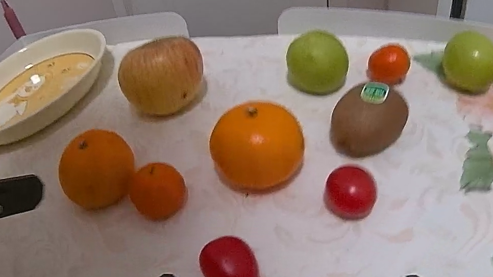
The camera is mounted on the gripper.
Need to know the nearer one: the white bowl or the large orange near (257, 142).
(1) the large orange (2) the white bowl
Answer:
(1) the large orange
What's the large orange near (257, 142)'s width?
(1) 5.9 cm (2) 2.9 cm
Answer:
(1) 5.9 cm
The small red fruit near (348, 187) — how wide is it in reality?
(1) 1.9 cm (2) 3.2 cm
Answer:
(2) 3.2 cm
